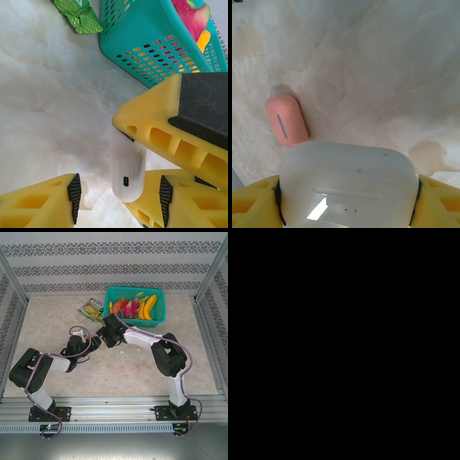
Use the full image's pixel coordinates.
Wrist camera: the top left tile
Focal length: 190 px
quick check: the basket wall at pixel (160,47) or the surface at (136,206) closer to cam?
=> the surface at (136,206)
Is the surface at (93,174) less than 0.08 m away from where the picture was taken?
=> no
Say the depth of the surface at (126,164).
=> 0.098 m
